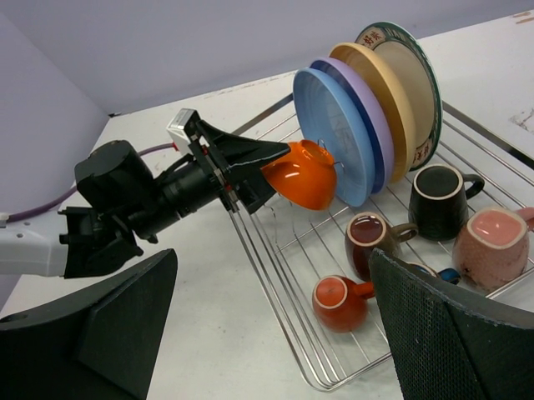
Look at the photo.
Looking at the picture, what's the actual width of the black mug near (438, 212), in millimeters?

70 millimeters

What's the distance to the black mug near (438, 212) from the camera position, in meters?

0.363 meters

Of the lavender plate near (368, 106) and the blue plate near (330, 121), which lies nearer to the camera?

the lavender plate

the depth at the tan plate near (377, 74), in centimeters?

35.9 centimeters

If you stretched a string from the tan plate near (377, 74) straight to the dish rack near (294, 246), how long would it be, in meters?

0.268 meters

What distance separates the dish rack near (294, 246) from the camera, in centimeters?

50.8 centimeters

